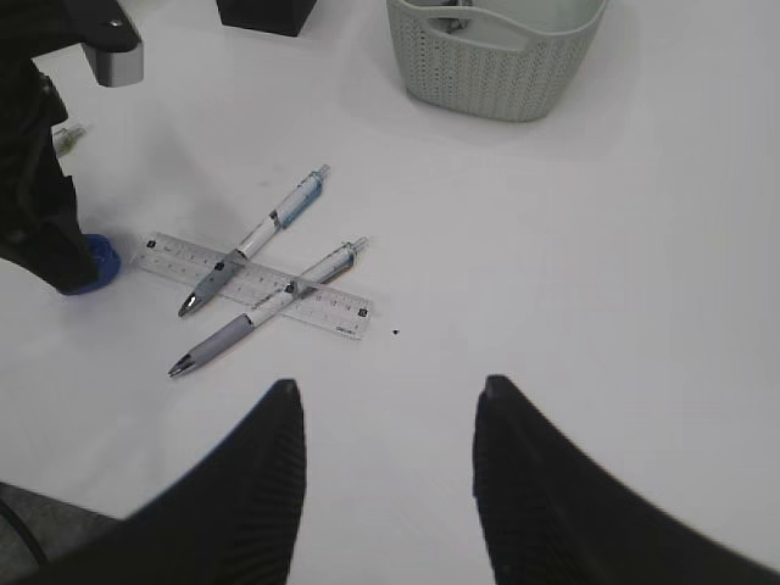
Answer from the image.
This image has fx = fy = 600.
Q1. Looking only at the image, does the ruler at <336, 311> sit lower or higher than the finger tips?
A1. higher

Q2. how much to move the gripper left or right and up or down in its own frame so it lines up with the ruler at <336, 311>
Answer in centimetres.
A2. 2.7 left, 10.6 down

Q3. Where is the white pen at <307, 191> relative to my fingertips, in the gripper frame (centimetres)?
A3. 5.1 left, 5.3 down, 31.3 forward

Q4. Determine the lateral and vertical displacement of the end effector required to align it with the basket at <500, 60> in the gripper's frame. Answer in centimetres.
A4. 8.4 right, 3.4 up

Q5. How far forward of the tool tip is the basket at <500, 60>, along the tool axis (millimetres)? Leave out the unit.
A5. 330

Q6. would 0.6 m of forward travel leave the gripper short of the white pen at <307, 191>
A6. no

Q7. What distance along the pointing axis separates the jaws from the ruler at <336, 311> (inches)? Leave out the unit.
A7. 9.1

